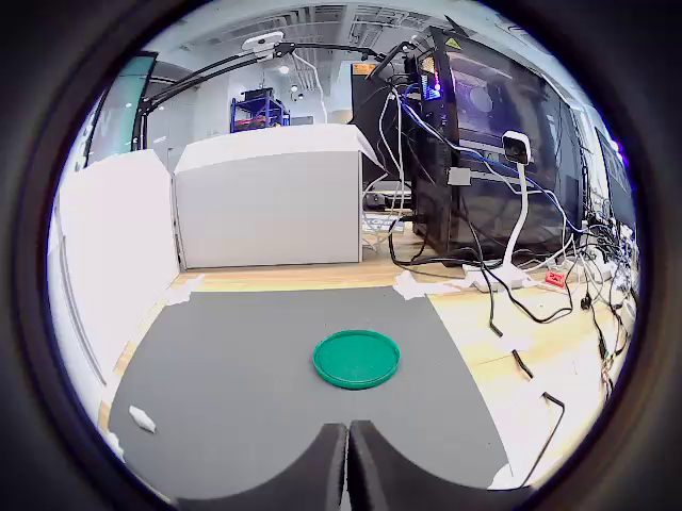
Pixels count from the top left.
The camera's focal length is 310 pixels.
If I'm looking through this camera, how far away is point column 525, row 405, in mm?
189 mm from the camera.
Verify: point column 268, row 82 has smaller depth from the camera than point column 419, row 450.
no
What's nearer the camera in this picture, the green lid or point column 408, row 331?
The green lid, by the look of it.
